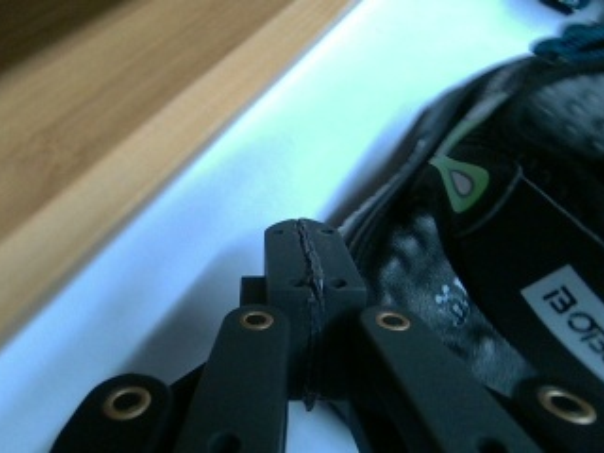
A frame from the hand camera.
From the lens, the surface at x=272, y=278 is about 82 millimeters away.
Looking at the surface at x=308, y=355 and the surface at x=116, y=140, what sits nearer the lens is the surface at x=308, y=355.
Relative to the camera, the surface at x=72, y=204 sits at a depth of 124 millimeters.
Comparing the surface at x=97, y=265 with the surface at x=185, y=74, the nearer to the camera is the surface at x=97, y=265.
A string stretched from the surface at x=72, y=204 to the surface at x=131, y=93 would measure 54 millimeters.
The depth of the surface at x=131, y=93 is 153 millimeters.
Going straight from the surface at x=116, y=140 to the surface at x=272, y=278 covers 95 millimeters.
